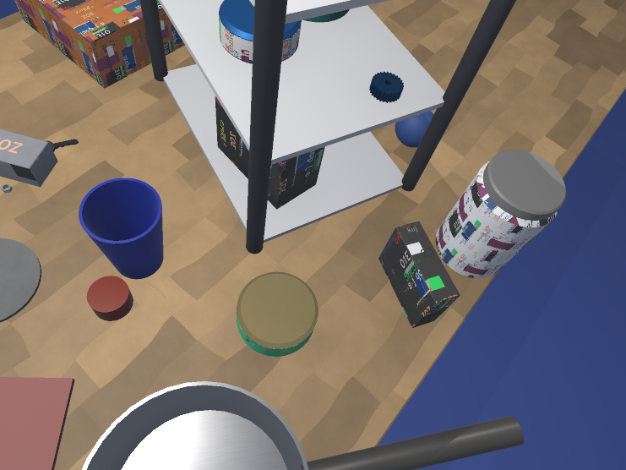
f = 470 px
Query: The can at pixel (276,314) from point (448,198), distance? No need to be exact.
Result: 30 cm.
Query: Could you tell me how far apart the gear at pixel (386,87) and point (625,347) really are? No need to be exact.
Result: 154 cm.
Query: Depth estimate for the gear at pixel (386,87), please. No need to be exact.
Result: 48 cm.
